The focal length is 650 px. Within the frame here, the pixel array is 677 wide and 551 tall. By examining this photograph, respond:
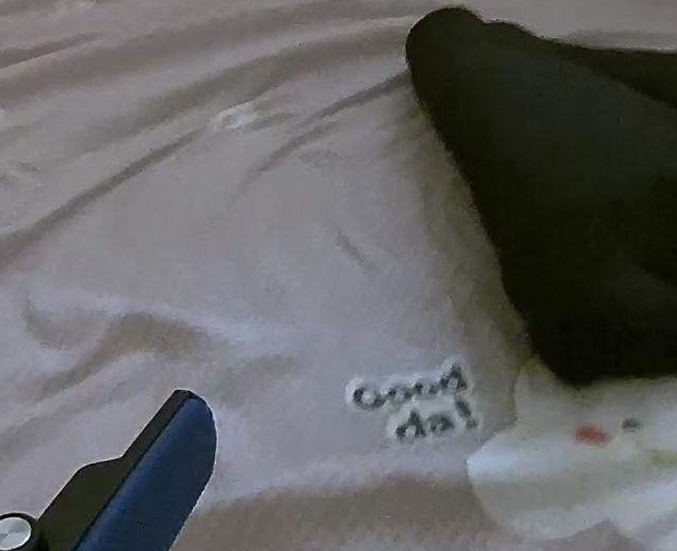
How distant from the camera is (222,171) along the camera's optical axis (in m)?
0.35

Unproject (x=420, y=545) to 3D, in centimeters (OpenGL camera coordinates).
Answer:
(2.4, -8.9, -20.0)

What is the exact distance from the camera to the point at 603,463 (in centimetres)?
21.0

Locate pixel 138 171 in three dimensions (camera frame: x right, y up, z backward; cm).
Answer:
(-11.3, 5.6, -35.0)

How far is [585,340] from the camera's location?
226 mm

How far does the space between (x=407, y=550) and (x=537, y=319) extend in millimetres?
96

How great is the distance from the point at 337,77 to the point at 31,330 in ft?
0.81

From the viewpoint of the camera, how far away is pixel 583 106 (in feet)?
0.92

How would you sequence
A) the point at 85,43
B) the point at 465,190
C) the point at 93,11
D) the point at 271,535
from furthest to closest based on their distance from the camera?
the point at 93,11 → the point at 85,43 → the point at 465,190 → the point at 271,535

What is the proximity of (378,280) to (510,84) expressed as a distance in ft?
0.38

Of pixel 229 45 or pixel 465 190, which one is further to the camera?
pixel 229 45

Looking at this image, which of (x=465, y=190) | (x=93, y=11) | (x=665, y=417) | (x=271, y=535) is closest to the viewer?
(x=271, y=535)

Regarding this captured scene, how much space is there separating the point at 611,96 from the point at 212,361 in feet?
0.73

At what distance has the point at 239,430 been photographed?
0.23 metres

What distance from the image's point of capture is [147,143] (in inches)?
14.34

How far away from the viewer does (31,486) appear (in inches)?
8.34

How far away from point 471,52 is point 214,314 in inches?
7.59

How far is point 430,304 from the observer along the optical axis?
27.9cm

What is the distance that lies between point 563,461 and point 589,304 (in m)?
0.06

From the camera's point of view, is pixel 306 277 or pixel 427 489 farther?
pixel 306 277

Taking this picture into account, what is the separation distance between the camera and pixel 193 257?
1.001 ft

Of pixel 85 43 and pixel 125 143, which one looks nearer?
pixel 125 143

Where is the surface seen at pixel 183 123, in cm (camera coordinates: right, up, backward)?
(-9.5, 8.9, -37.8)
